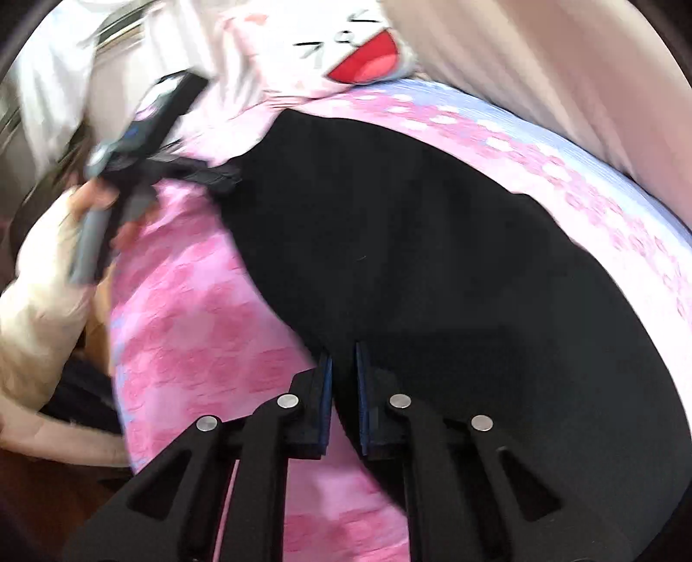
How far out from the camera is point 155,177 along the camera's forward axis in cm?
17.4

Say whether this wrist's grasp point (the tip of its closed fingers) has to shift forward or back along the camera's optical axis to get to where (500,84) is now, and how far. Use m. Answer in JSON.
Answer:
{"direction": "forward", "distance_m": 0.159}

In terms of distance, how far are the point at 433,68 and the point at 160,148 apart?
0.51m

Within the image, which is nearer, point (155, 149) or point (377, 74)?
point (155, 149)

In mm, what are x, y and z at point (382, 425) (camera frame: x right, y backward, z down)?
(11, -70, 43)

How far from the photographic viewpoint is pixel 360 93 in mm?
491

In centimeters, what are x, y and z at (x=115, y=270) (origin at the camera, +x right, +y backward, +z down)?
(-22.1, -18.5, -1.0)

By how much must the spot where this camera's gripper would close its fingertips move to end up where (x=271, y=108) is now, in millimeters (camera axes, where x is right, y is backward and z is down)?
(-167, -367, -428)

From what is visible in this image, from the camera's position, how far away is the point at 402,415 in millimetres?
70

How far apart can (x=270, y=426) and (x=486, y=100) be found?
1.757ft

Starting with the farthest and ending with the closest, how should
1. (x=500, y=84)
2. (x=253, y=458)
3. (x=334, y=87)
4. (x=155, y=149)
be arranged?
1. (x=334, y=87)
2. (x=500, y=84)
3. (x=155, y=149)
4. (x=253, y=458)

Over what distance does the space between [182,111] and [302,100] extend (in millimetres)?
399

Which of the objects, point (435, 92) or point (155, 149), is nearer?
point (155, 149)

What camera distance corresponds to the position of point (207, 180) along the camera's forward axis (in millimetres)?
199

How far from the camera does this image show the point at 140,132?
16.4 centimetres

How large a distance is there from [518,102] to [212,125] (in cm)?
71.5

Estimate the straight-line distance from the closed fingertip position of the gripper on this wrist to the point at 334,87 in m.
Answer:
0.57

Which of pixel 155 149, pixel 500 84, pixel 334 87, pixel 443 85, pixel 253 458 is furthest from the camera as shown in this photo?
pixel 334 87

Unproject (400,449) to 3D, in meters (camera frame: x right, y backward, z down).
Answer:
(0.016, -0.065, 0.049)

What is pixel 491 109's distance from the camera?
355mm

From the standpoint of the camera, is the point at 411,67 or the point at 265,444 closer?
the point at 265,444

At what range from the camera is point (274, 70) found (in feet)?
1.39

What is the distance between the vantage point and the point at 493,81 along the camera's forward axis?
0.965 ft

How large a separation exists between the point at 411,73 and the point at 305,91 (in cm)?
24.9

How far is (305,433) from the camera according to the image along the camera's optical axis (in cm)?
6.8

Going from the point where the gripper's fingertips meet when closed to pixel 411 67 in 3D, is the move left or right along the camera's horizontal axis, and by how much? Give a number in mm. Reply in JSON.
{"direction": "right", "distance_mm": 148}

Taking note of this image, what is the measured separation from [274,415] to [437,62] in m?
0.58
